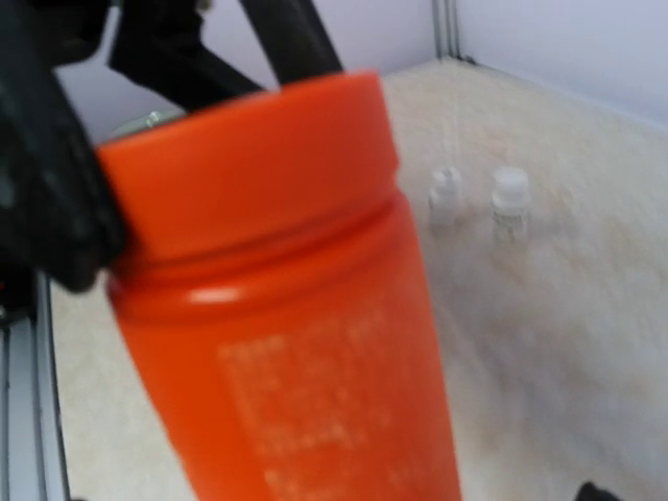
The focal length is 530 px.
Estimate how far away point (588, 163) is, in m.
0.548
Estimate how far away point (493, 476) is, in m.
0.292
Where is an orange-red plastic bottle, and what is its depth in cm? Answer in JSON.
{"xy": [267, 287], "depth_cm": 6.4}
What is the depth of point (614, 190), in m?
0.500
